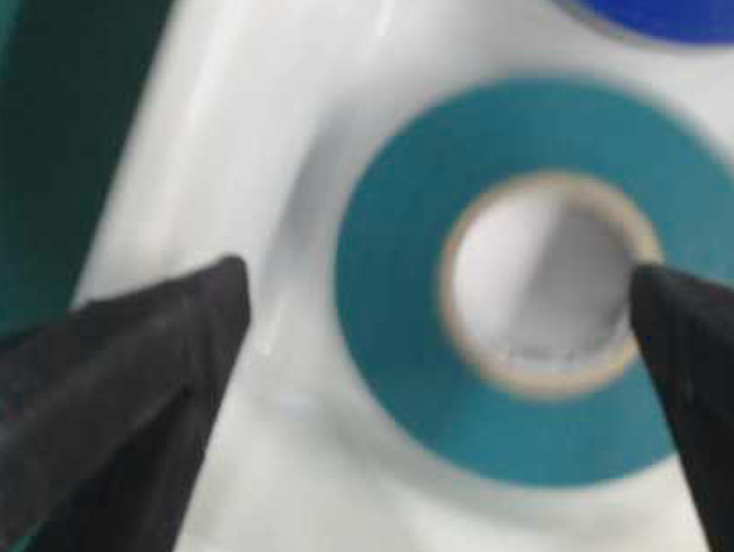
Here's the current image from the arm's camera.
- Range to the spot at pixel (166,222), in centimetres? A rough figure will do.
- The camera is 17 cm from the spot at pixel (166,222).
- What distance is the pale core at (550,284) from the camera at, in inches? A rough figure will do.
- Close to 8 in.
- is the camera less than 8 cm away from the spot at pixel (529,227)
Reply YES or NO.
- NO
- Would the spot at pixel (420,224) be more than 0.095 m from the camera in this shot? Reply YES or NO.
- YES
